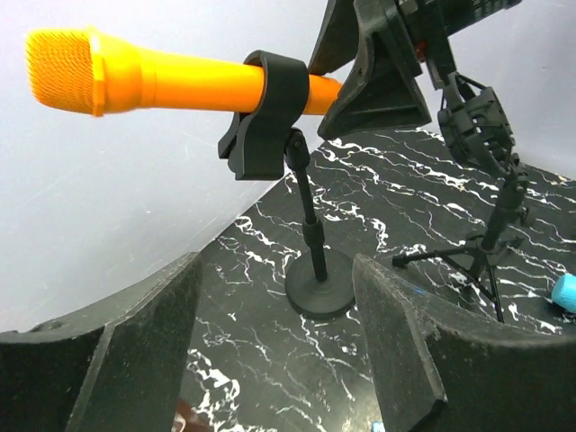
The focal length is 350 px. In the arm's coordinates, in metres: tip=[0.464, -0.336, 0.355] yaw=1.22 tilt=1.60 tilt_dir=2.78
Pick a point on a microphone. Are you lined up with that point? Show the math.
Microphone: at (86, 71)
Spot straight below the gripper: (327, 430)
Error right in the image ≈ -0.085 m
Error up in the image ≈ 0.081 m
Image right, in the arm's axes = (cos(yaw), sin(yaw)) = (cos(1.22), sin(1.22)) = (0.344, 0.939)
Image up, in the arm's axes = (-sin(yaw), cos(yaw)) = (-0.939, 0.344)
Move = error right × image right + error up × image up = -0.085 × (0.344, 0.939) + 0.081 × (-0.939, 0.344) = (-0.105, -0.052) m
New position = tip + move = (0.464, -0.336) + (-0.105, -0.052) = (0.359, -0.388) m
Distance to move = √((-0.105)² + (-0.052)²) = 0.117 m
Lined up (within 0.02 m)? 0.117 ≥ 0.02, so no
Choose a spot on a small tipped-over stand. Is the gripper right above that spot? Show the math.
Small tipped-over stand: at (261, 139)
Spot straight below the gripper: (327, 430)
Error right in the image ≈ -0.020 m
Error up in the image ≈ 0.144 m
Image right, in the arm's axes = (cos(yaw), sin(yaw)) = (cos(1.22), sin(1.22)) = (0.344, 0.939)
Image up, in the arm's axes = (-sin(yaw), cos(yaw)) = (-0.939, 0.344)
Move = error right × image right + error up × image up = -0.020 × (0.344, 0.939) + 0.144 × (-0.939, 0.344) = (-0.142, 0.031) m
New position = tip + move = (0.464, -0.336) + (-0.142, 0.031) = (0.322, -0.305) m
Distance to move = √((-0.142)² + 0.031²) = 0.145 m
Lined up (within 0.02 m)? 0.145 ≥ 0.02, so no
